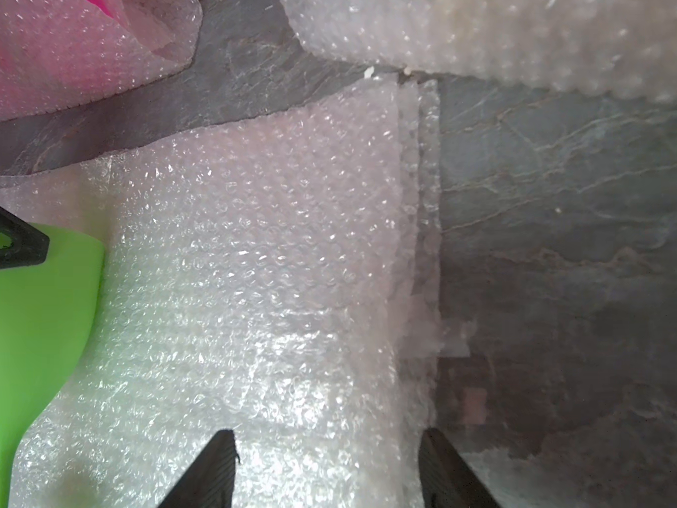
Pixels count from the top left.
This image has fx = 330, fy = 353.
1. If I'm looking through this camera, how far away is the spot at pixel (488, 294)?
Approximately 0.138 m
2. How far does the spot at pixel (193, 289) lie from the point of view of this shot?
Approximately 0.193 m
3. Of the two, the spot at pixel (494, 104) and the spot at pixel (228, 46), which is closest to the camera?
The spot at pixel (494, 104)
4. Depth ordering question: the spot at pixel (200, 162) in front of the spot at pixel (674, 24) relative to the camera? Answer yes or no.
No
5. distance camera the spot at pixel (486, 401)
Approximately 0.131 m
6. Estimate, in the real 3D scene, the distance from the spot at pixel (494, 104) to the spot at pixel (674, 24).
Approximately 0.062 m
